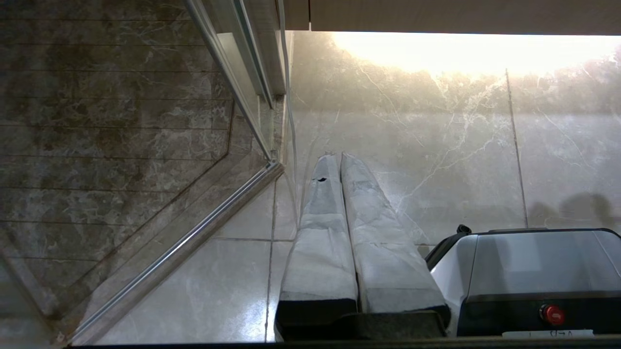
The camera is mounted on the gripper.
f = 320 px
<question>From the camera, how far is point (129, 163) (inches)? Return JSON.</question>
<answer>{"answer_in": 29.6}</answer>
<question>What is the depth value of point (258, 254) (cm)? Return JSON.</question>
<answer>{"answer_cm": 71.4}</answer>
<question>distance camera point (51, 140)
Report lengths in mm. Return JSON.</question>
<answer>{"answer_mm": 775}</answer>
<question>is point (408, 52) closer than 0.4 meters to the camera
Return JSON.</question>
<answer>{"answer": false}</answer>
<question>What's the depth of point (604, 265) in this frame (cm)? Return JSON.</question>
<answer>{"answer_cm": 46.4}</answer>
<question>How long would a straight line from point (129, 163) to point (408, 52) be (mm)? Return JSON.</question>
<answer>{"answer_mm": 770}</answer>
